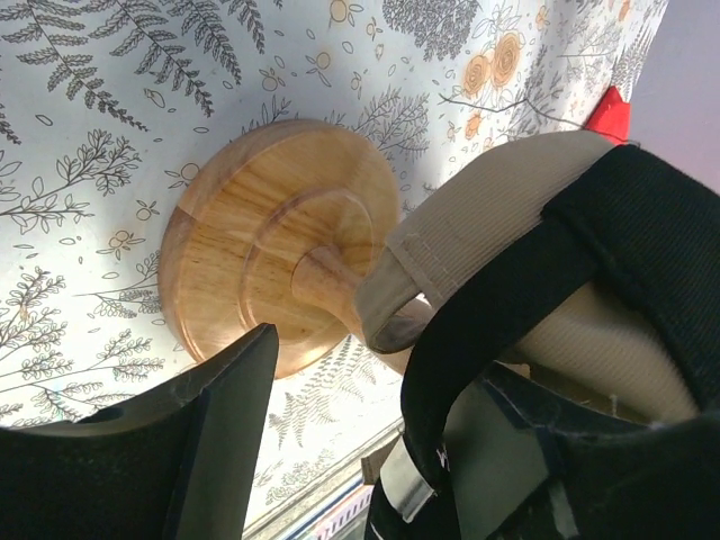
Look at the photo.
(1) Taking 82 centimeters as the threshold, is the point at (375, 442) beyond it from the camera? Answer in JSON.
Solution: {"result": false}
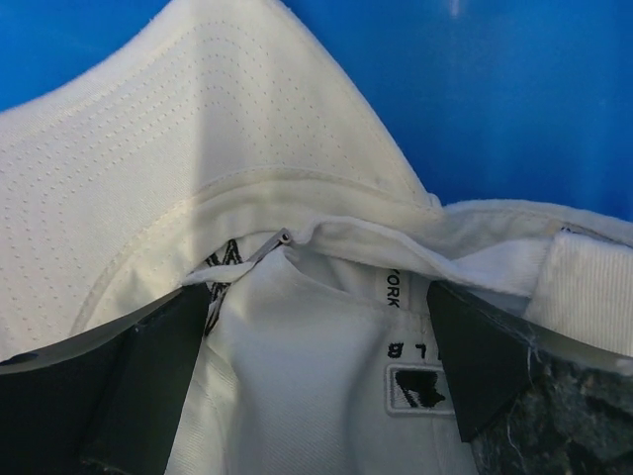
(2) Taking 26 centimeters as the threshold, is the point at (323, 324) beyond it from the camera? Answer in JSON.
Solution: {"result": false}
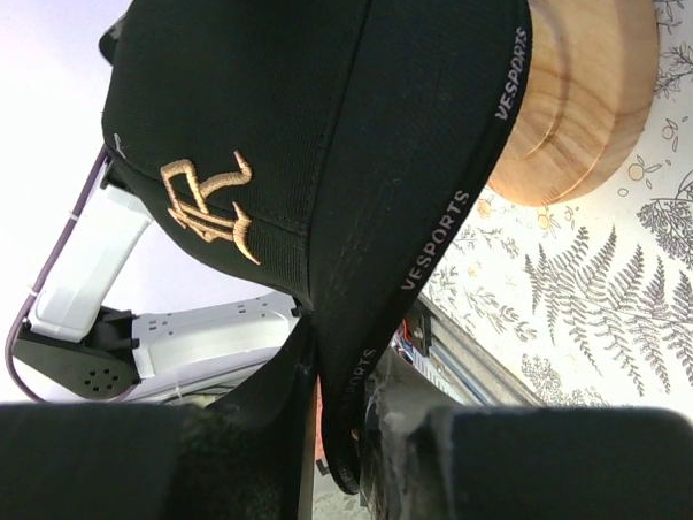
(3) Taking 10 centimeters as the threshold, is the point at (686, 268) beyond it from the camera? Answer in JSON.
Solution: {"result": true}
